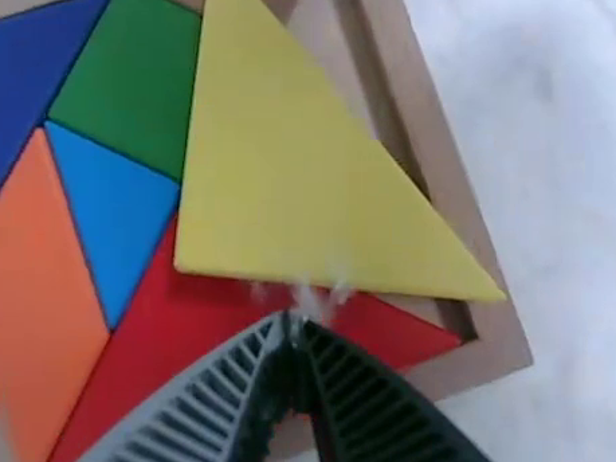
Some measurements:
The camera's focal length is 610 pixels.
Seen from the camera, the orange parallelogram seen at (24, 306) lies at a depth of 12cm.
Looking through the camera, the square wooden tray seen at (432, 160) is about 12cm away.
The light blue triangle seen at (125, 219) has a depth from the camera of 12cm.
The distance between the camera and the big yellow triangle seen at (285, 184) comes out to 12cm.
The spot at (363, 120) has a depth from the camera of 13cm.
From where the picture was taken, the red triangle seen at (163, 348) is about 12cm away.
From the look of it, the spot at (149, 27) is 12cm from the camera.
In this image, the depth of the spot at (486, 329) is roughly 12cm.
